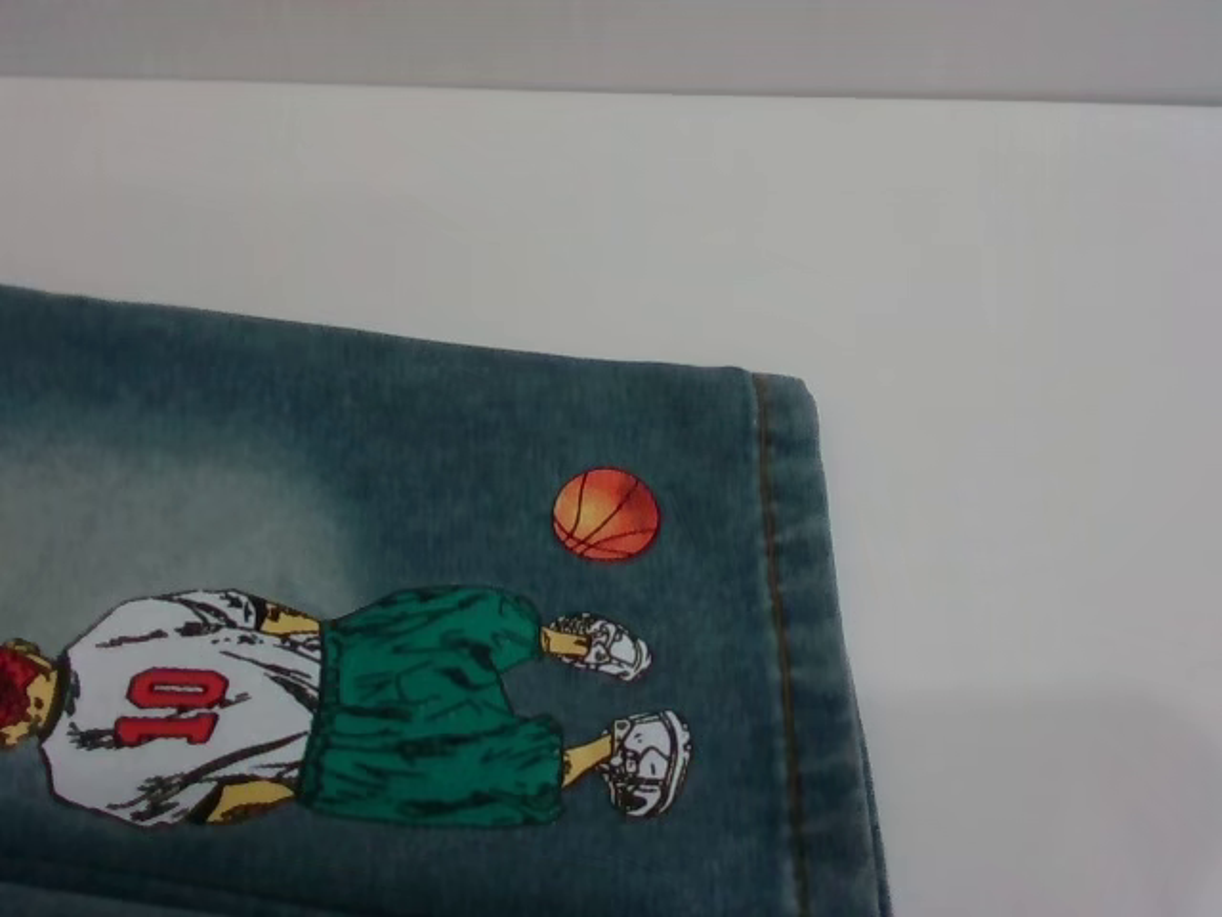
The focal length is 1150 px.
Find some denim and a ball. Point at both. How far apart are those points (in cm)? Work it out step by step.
Denim: pixel (316, 469), depth: about 29.5 cm
Ball: pixel (604, 514), depth: about 29.3 cm
Gap in the image plane: about 7.4 cm
Depth gap = 29.5 - 29.3 = 0.2 cm
Total distance = sqrt(gap in the image plane^2 + depth gap^2) = sqrt(7.4^2 + 0.2^2) = 7.4 cm
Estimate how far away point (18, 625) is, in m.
0.262
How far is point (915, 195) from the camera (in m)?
0.377
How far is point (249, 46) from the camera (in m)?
0.385
